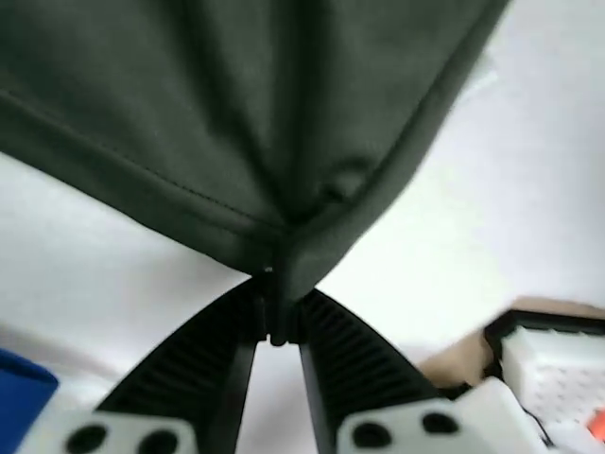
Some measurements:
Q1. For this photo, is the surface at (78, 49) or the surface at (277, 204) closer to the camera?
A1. the surface at (78, 49)

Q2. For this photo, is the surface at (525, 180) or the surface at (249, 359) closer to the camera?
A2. the surface at (249, 359)

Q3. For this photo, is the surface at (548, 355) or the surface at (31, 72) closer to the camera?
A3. the surface at (31, 72)

